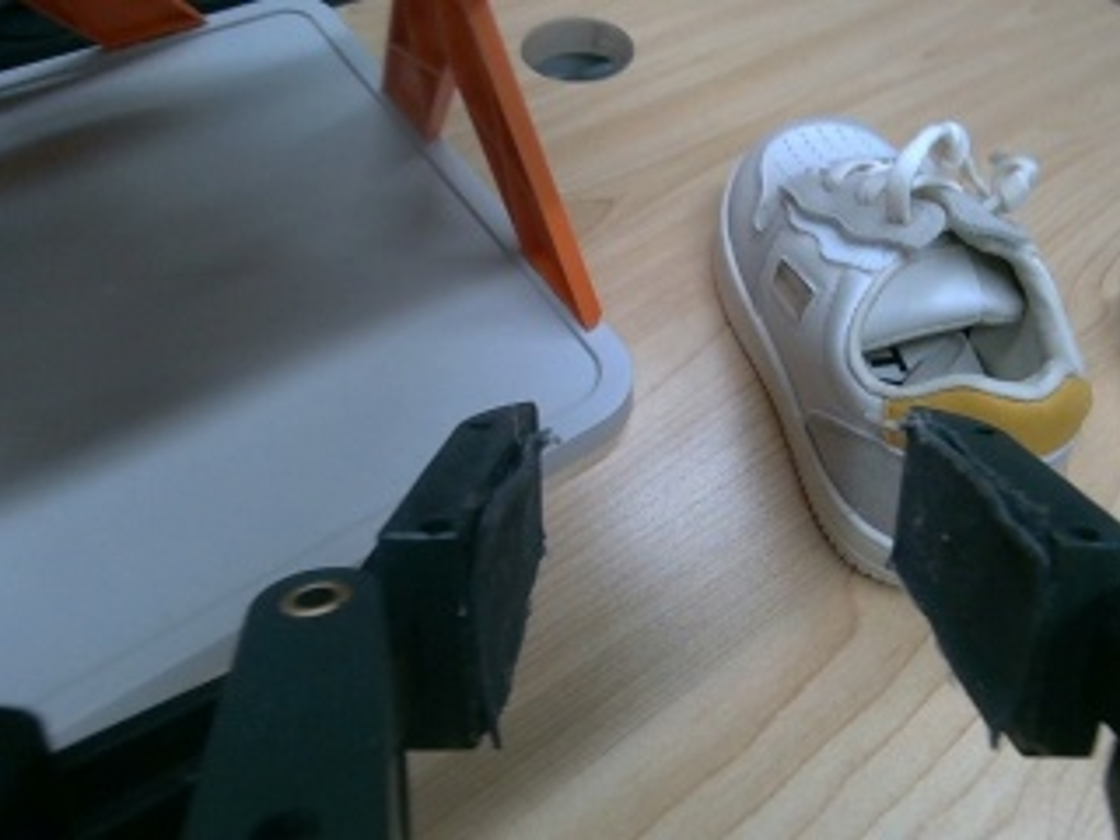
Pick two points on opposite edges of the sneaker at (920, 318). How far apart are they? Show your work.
Real size ≈ 7.5 cm
Edges: (769, 386), (1041, 266)
Apparent size = √((1041 - 769)² + (386 - 266)²) = 297 px
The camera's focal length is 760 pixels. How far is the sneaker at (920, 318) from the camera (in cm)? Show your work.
Depth = focal length × real size / apparent size = 760 × 7.5 / 297 = 19.2 cm
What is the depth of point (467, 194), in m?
0.261
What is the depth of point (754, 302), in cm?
22.6
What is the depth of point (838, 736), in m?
0.182
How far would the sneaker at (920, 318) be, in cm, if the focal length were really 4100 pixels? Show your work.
Depth = focal length × real size / apparent size = 4100 × 7.5 / 297 = 103.5 cm
